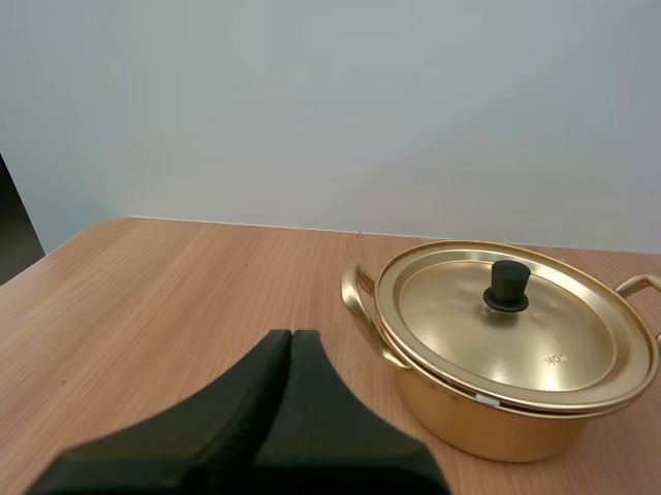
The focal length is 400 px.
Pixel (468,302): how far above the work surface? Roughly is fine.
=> about 3 inches
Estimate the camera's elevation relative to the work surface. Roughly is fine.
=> about 9 inches
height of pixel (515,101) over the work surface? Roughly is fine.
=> about 6 inches
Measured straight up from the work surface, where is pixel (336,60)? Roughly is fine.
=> about 8 inches
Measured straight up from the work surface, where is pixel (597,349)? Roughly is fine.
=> about 3 inches
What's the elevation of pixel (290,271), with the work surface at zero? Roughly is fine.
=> about 0 inches
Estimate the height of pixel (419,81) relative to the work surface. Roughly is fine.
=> about 7 inches
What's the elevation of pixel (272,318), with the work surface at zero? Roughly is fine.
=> about 0 inches
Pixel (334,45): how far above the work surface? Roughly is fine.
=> about 8 inches
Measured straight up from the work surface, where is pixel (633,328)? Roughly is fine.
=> about 3 inches
